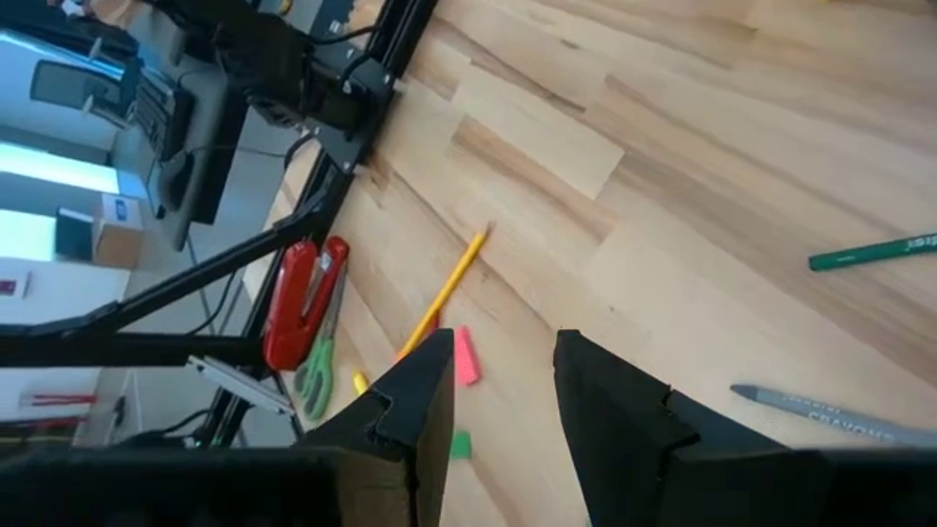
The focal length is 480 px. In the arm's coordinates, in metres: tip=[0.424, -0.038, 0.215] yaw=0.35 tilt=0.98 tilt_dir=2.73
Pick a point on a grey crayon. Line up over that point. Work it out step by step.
Grey crayon: at (896, 434)
Going straight down, the gripper lands at: (778, 370)
Gap right in the image ≈ 0.043 m
Gap up in the image ≈ -0.029 m
Image right, in the arm's axes = (cos(yaw), sin(yaw)) = (cos(0.35), sin(0.35)) = (0.939, 0.343)
Image up, in the arm's axes = (-sin(yaw), cos(yaw)) = (-0.343, 0.939)
Move = gap right × image right + gap up × image up = 0.043 × (0.939, 0.343) + (-0.029) × (-0.343, 0.939) = (0.050, -0.012) m
New position = tip + move = (0.424, -0.038) + (0.050, -0.012) = (0.474, -0.050) m
Distance to move = √(0.050² + (-0.012)²) = 0.051 m
Lined up already (within 0.02 m)? 0.051 ≥ 0.02, so no
